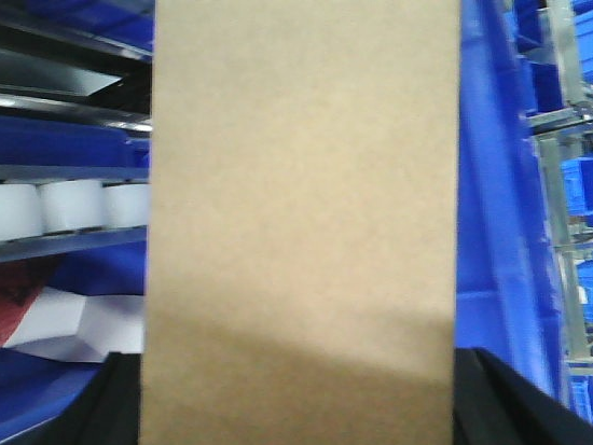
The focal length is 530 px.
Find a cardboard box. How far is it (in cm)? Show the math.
Position in the image: (302, 214)
Endpoints: (148, 255), (455, 261)
Size in pixels = sqrt((455 - 148)**2 + (261 - 255)**2) = 307 px
Actual size ~ 5.1 cm
Distance from the camera = focal length * actual size / size in pixels = 530 * 5.1 / 307 = 8.8 cm
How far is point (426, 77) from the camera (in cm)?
8.7
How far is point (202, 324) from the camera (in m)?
0.089
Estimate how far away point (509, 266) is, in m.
0.277
